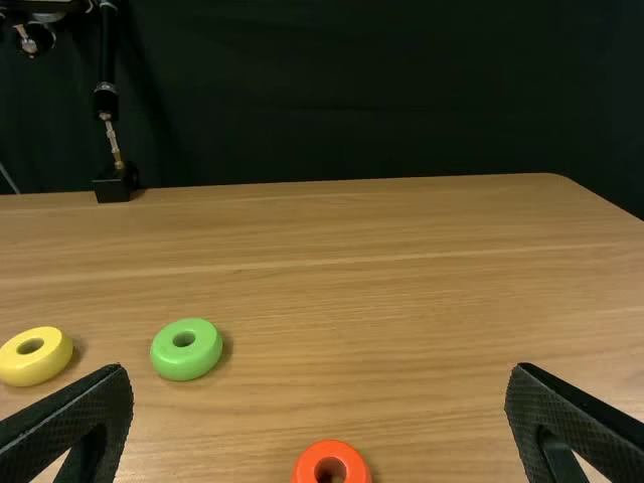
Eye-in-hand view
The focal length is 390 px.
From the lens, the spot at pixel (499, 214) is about 516 mm away.
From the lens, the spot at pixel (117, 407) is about 90 mm away.
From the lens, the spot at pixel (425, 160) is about 702 mm away.
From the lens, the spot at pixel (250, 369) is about 296 mm away.
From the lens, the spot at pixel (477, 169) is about 712 mm away.
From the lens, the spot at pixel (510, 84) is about 642 mm away.
